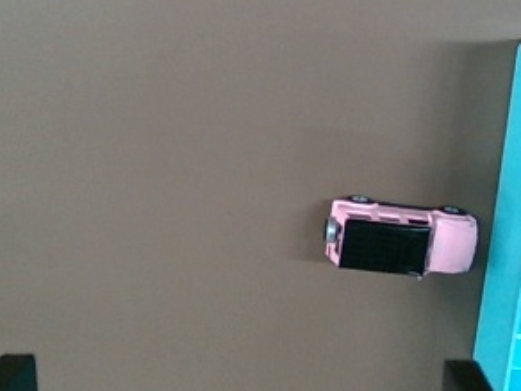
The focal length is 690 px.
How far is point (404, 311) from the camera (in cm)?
61.5
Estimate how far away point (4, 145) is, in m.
0.572
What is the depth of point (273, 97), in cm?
57.5
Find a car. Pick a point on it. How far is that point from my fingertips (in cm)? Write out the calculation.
Where the fingertips would meet: pixel (245, 372), depth ≈ 16.4 cm
Car: pixel (372, 234), depth ≈ 55.2 cm
Ahead = object depth − fingertip depth = 55.2 − 16.4 = 38.8 cm
Right of the fingertips ≈ 7.5 cm
Down from the fingertips ≈ 3.1 cm
Total distance = √(ahead² + right² + down²) = √(38.8² + 7.5² + 3.1²) = 39.6 cm
